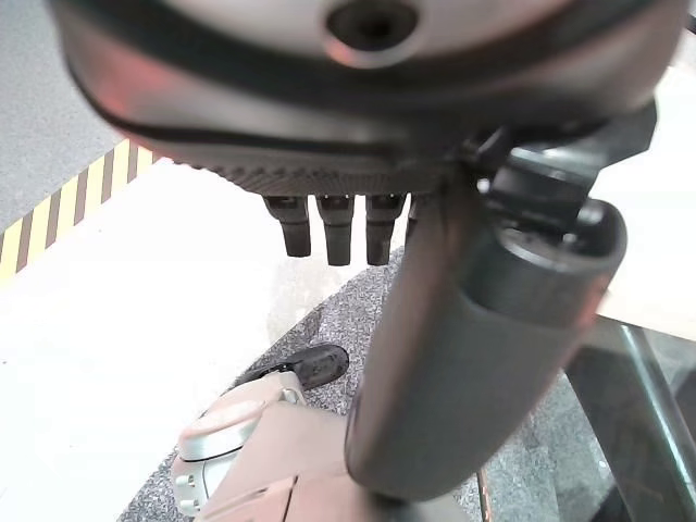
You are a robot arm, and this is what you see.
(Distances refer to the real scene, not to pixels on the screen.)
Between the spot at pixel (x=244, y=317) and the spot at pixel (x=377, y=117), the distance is 0.58 m.
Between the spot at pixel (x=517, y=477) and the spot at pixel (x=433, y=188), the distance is 0.68 m.
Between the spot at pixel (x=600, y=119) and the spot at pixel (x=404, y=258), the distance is 0.04 m.
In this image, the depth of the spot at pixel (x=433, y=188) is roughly 0.07 m.
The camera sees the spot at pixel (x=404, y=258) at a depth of 0.07 m.
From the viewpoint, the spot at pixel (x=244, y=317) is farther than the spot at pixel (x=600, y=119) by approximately 0.53 m.
